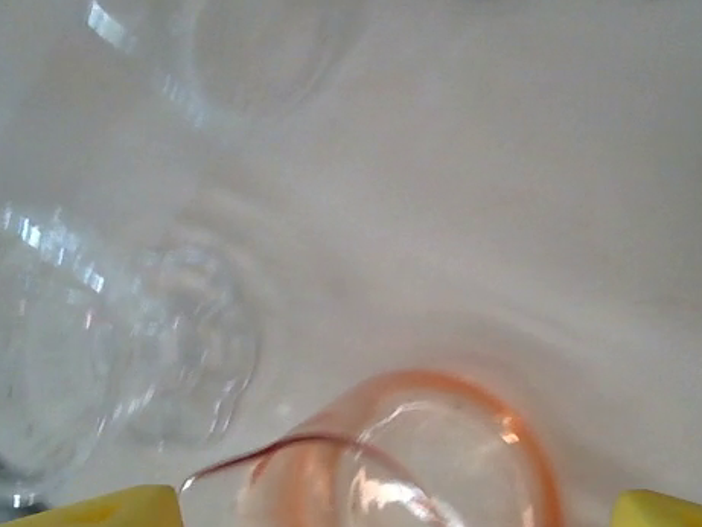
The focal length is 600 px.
Tell me the distance from the viewpoint to pixel (568, 380).
=> 8.2 inches
Using depth, how far is pixel (288, 472) from pixel (637, 128)?
=> 7.6 inches
Looking at this photo, what's the depth of pixel (288, 472)?
=> 10.0 inches
Say which is nearer to the lens: pixel (270, 284) or pixel (637, 128).
=> Pixel (637, 128)
How far is pixel (156, 188) to pixel (220, 373)?
=> 4.0 inches
Report the point-to-point distance between pixel (568, 380) and pixel (270, 284).
=> 5.3 inches
From the camera, how far is pixel (220, 373)?
=> 11.0 inches
